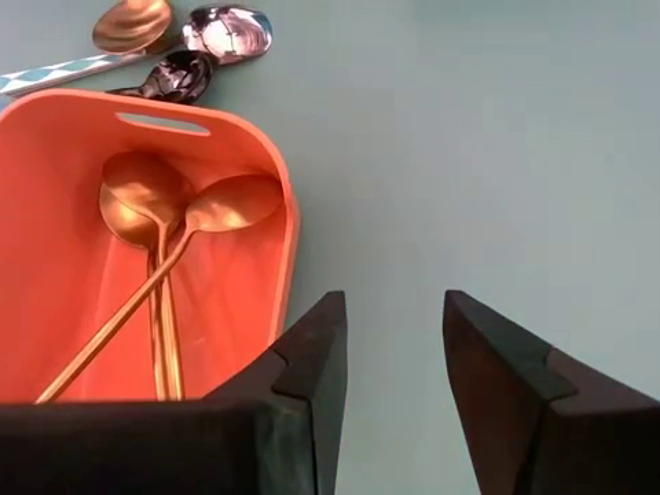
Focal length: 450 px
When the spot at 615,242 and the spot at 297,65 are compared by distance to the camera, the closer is the spot at 615,242.
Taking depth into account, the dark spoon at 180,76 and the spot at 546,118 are 20.8 cm apart.
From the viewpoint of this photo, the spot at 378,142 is 25.5 cm away.
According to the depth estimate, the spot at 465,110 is 24.8 cm from the camera.
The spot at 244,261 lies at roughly 26.1 cm from the camera.
